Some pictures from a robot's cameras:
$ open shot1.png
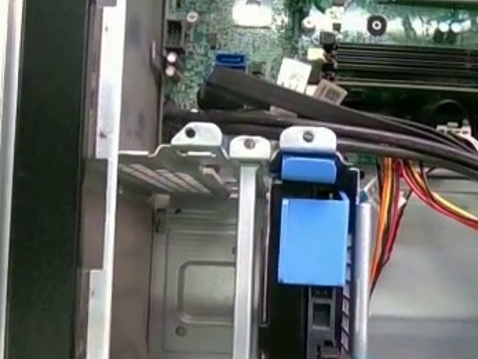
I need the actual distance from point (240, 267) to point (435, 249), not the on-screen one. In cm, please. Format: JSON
{"answer_cm": 18.6}
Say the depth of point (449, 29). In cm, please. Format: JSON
{"answer_cm": 31.2}
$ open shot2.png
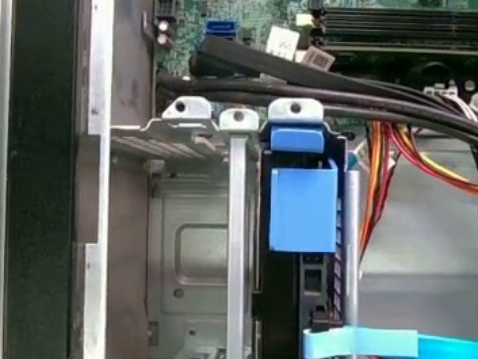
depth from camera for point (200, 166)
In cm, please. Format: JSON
{"answer_cm": 32.4}
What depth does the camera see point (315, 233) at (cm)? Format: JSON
{"answer_cm": 16.7}
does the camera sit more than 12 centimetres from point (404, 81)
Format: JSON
{"answer": true}
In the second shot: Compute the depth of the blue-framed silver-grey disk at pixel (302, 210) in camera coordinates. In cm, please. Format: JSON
{"answer_cm": 16.7}
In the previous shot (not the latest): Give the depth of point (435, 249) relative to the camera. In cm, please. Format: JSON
{"answer_cm": 31.4}
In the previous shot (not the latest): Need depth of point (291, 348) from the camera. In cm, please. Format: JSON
{"answer_cm": 16.6}
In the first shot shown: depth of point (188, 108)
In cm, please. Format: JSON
{"answer_cm": 31.7}
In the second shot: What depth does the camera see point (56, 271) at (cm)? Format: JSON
{"answer_cm": 15.6}
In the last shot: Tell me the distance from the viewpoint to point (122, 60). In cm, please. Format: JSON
{"answer_cm": 26.0}
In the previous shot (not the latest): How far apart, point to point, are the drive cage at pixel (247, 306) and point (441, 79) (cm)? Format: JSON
{"answer_cm": 20.1}
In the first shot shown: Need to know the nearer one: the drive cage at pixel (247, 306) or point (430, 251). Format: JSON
{"answer": "drive cage at pixel (247, 306)"}
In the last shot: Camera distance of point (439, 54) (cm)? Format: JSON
{"answer_cm": 27.4}
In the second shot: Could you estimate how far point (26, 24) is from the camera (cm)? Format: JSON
{"answer_cm": 15.8}
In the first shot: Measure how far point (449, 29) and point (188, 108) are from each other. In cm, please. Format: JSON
{"answer_cm": 15.7}
